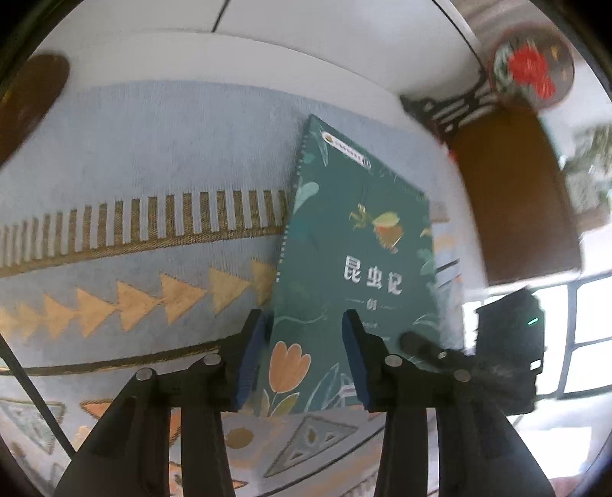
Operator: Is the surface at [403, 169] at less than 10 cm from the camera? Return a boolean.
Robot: False
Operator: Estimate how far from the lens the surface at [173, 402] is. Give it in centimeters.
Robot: 6.1 cm.
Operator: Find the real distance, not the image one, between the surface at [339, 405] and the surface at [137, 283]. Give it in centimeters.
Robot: 14.8 cm.
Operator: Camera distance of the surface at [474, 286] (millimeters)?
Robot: 321 mm.
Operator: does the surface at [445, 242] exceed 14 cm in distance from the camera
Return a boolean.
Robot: True
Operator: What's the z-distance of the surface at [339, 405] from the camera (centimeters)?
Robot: 13.9 cm.
